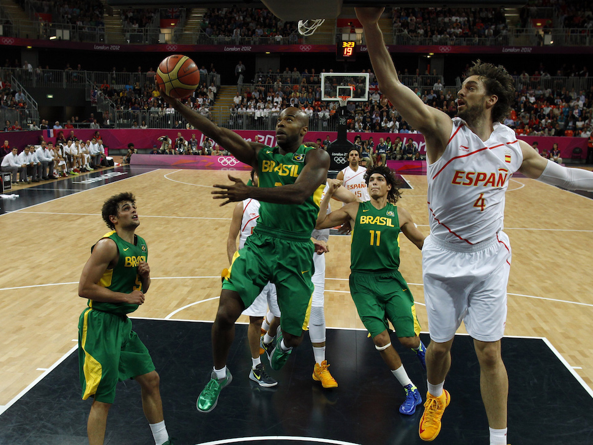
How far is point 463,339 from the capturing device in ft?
21.9

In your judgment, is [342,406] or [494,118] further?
[342,406]

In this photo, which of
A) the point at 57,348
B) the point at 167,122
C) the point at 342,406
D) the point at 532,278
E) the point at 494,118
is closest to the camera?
the point at 494,118

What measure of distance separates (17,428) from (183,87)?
3007mm

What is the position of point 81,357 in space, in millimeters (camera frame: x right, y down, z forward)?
(-1580, 995, 4135)

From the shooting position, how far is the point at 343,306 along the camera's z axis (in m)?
7.86

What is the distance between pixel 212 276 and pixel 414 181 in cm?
1508

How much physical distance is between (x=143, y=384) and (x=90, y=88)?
1227 inches

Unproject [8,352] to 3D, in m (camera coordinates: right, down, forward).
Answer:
(-3.10, 1.40, 6.04)

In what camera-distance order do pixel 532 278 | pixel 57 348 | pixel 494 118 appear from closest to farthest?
1. pixel 494 118
2. pixel 57 348
3. pixel 532 278

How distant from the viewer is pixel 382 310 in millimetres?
5253

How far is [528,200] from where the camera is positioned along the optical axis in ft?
60.6

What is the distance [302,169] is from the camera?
412 centimetres

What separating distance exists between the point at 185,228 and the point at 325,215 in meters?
7.74

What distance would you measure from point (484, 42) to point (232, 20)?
50.7 feet

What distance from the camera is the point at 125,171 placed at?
24.5 meters

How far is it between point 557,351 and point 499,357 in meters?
3.30

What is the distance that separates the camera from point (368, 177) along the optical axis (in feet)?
19.3

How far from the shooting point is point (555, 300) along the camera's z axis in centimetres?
829

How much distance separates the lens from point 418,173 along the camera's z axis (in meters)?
25.7

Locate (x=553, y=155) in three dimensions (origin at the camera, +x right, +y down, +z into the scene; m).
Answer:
(12.02, -3.15, 26.26)

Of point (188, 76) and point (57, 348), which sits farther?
point (57, 348)

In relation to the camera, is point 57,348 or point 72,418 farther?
point 57,348
